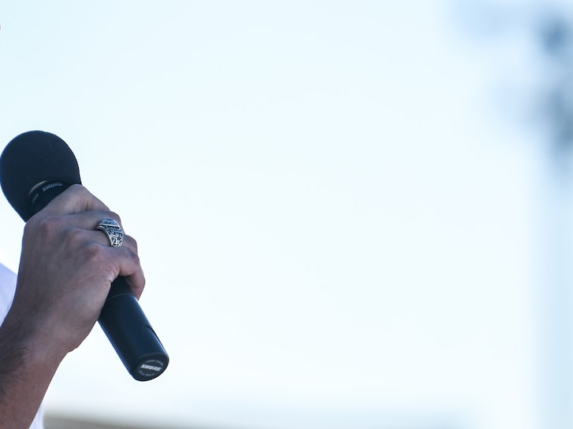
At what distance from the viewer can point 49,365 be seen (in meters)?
2.62

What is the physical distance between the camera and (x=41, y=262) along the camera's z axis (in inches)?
106

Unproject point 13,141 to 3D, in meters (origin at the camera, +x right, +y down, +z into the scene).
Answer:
(-0.56, -0.15, 3.40)

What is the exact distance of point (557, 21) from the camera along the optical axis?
1598cm

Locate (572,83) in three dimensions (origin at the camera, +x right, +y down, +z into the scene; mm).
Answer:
(2661, -1224, 15996)

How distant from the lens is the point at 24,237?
8.98ft

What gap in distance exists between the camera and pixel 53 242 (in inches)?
106

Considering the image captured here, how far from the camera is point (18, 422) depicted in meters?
2.55

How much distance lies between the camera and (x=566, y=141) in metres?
16.1

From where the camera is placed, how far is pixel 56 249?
2691 millimetres

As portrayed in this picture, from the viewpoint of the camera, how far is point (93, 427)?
24.6 metres

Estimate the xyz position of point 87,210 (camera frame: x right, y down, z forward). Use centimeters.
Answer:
(-33, -1, 280)
